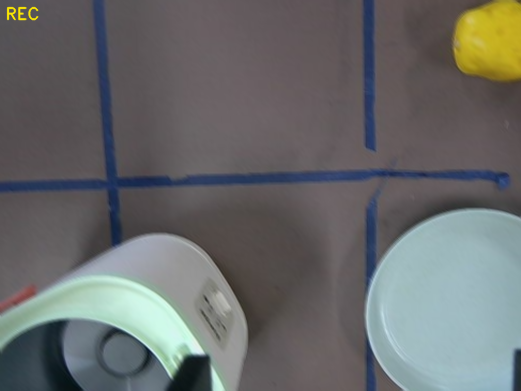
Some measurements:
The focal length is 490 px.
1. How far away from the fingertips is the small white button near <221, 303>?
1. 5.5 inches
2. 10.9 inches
2
